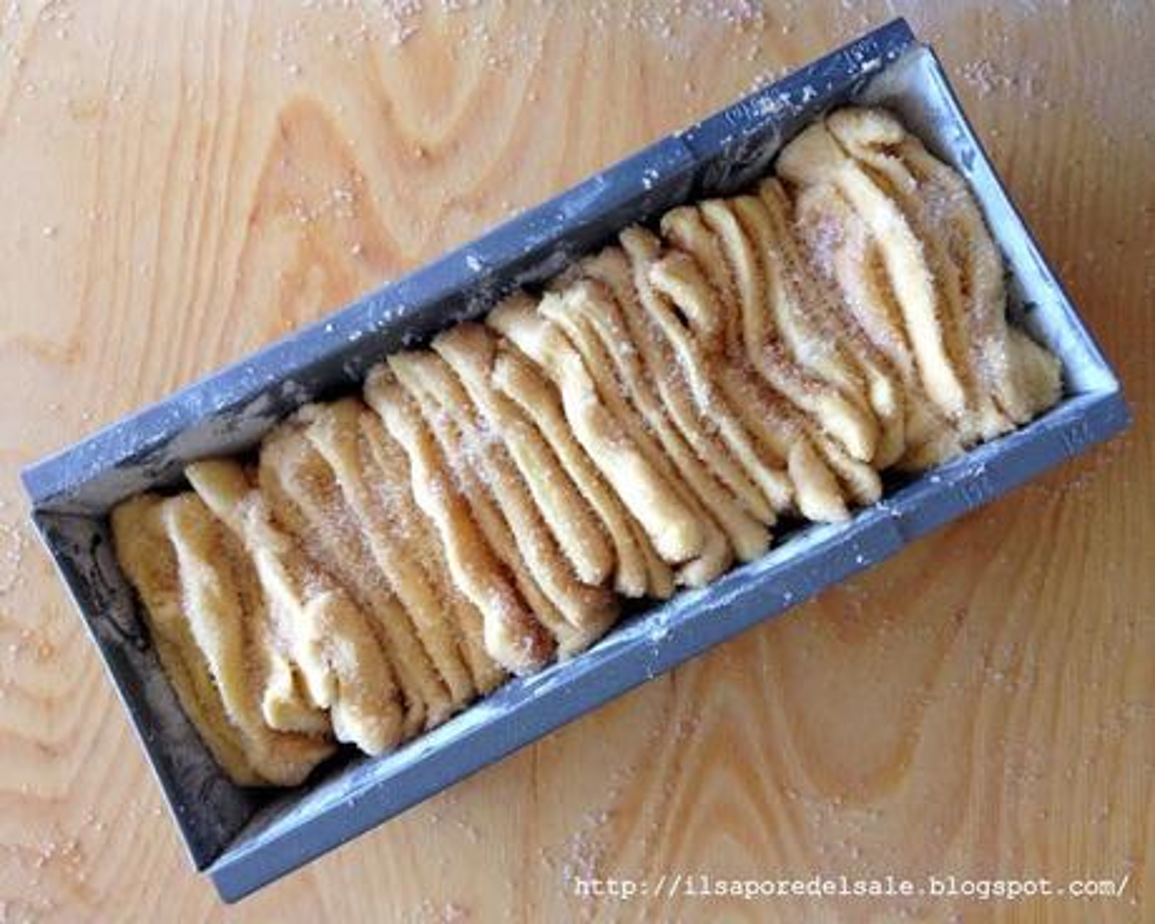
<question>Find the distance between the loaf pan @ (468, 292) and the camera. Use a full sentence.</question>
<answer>In this image, the depth of the loaf pan @ (468, 292) is roughly 662 millimeters.</answer>
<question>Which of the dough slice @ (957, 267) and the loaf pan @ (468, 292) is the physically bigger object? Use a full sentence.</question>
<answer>Taking the dough slice @ (957, 267) and the loaf pan @ (468, 292) at their real sizes, the bigger is the loaf pan.</answer>
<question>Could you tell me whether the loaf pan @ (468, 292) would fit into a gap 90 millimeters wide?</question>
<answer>No.</answer>
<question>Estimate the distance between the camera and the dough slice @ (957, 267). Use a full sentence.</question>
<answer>The range from the camera to the dough slice @ (957, 267) is 658 millimeters.</answer>
